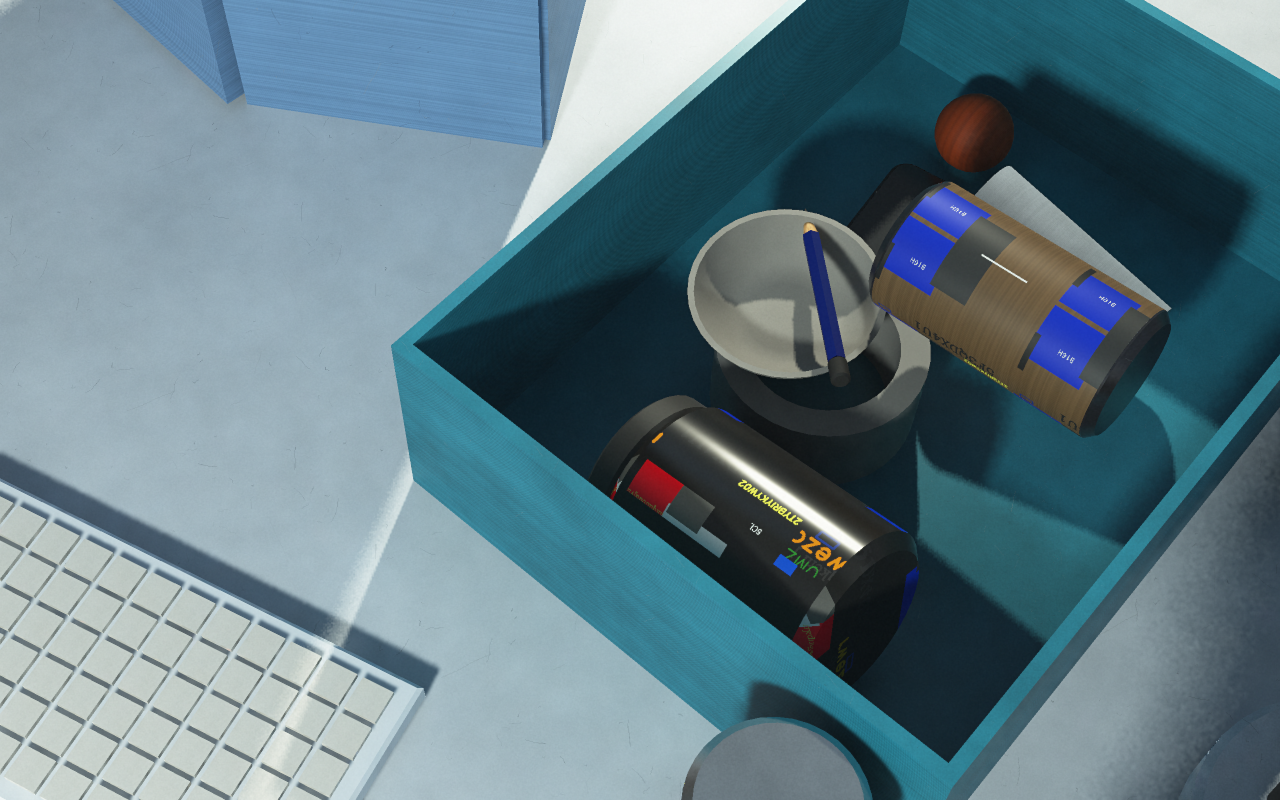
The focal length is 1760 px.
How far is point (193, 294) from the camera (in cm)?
92.2
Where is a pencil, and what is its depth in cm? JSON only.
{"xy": [825, 307], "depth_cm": 81.1}
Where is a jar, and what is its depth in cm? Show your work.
Location: (765, 529)
Edges: (633, 417), (899, 625)
Size in the image = √((899 - 633)² + (625 - 417)²) = 338 px
Real size ≈ 15.0 cm
Distance = focal length × real size / size in the image = 1760 × 15.0 / 338 = 78.1 cm
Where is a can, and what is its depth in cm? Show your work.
Location: (1018, 308)
Edges: (888, 232), (1141, 384)
Size in the image = √((1141 - 888)² + (384 - 232)²) = 295 px
Real size ≈ 13.0 cm
Distance = focal length × real size / size in the image = 1760 × 13.0 / 295 = 77.6 cm
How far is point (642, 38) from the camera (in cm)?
102.6
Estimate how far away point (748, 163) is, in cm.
94.9
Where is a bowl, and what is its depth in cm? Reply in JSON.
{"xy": [776, 293], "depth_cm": 86.3}
